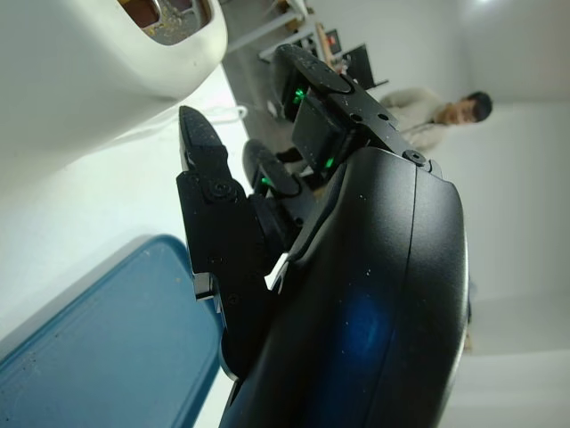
1. Which is farther from the spot the photo was taken from, the spot at pixel (214, 251) or the spot at pixel (493, 282)?
the spot at pixel (493, 282)
2. Is the spot at pixel (504, 122) more than 20 ft from where the picture was taken? Write 1 for yes and 0 for no.
0
3. Tell me the distance from the camera to the spot at pixel (517, 339). In feet, please.
9.2 ft
4. I want to know how far the spot at pixel (493, 282) is from the spot at pixel (548, 164). In feet, please.
4.5 ft
